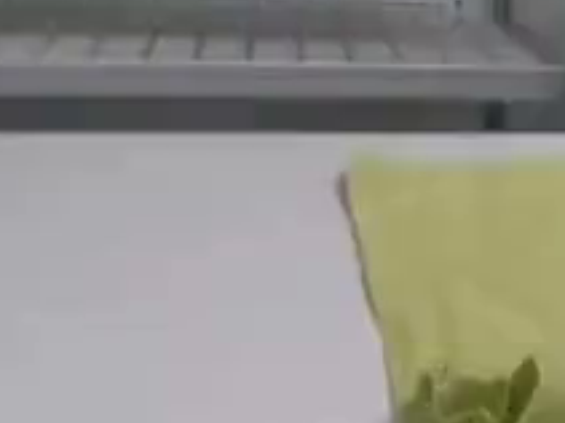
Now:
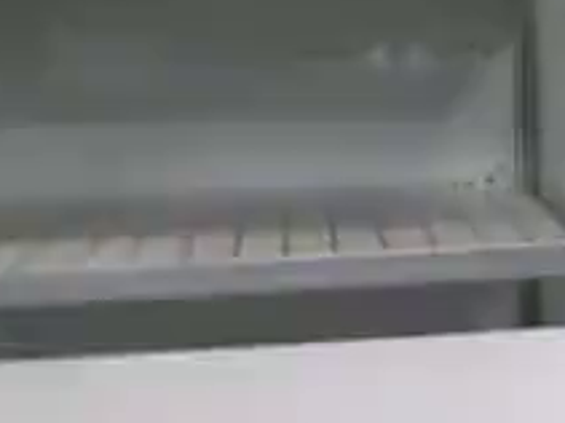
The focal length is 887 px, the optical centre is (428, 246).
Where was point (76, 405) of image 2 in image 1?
[42, 176]
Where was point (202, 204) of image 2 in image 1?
[162, 8]
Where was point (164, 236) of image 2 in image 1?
[124, 35]
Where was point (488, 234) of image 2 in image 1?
[454, 56]
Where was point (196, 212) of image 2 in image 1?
[156, 16]
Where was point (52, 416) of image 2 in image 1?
[19, 184]
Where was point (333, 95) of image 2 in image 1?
out of view
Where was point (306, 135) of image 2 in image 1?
out of view
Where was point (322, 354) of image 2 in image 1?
[287, 146]
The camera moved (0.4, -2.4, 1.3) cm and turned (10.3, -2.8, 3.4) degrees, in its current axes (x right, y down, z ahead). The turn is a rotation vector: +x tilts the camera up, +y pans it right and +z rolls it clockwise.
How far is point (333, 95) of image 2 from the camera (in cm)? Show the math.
In image 1: out of view, so can't triangulate
Depth ~ 129.8 cm
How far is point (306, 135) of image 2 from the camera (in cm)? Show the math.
In image 1: out of view, so can't triangulate
Depth ~ 130.4 cm
